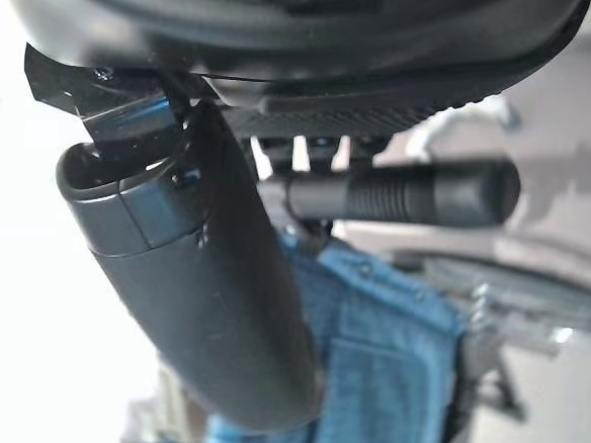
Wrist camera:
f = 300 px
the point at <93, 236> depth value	0.064 m.
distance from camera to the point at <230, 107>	0.067 m.
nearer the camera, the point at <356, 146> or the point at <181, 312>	The point at <181, 312>.
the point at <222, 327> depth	0.077 m.
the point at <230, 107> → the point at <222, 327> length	0.053 m.
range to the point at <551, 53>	0.064 m.
